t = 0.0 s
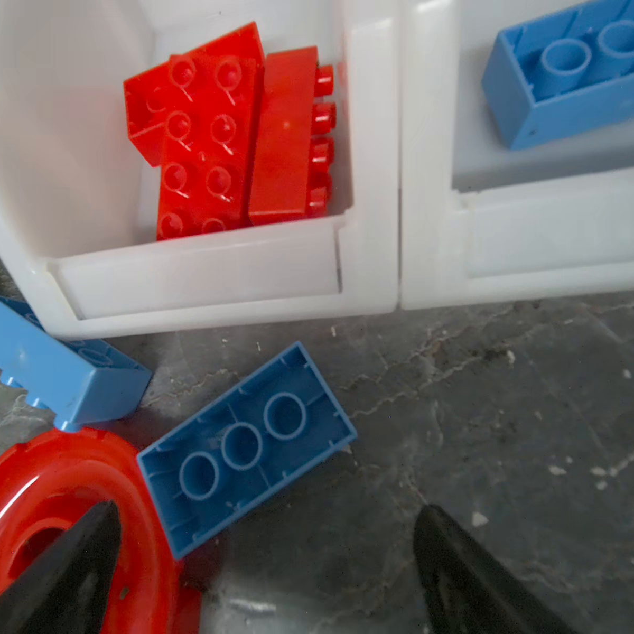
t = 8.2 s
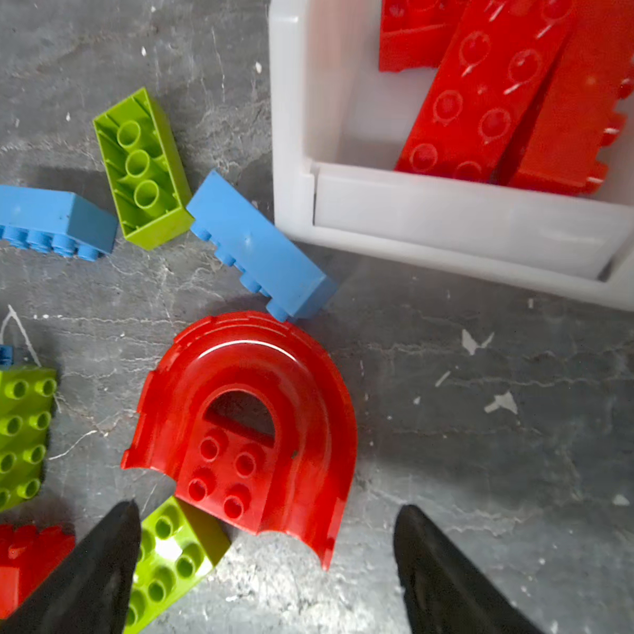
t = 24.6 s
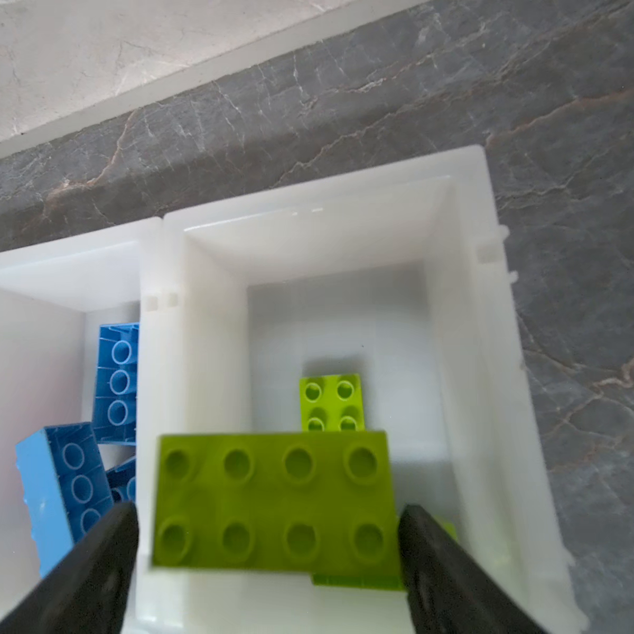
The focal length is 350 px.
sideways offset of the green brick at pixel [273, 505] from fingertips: right: 0.2 cm
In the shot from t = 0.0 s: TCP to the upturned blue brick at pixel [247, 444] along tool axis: 2.2 cm
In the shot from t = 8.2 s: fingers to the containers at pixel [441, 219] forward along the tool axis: 5.1 cm
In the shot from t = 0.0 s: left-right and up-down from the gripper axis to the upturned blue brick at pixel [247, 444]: left: 0.6 cm and up: 0.3 cm
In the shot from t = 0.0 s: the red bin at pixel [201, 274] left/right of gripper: left
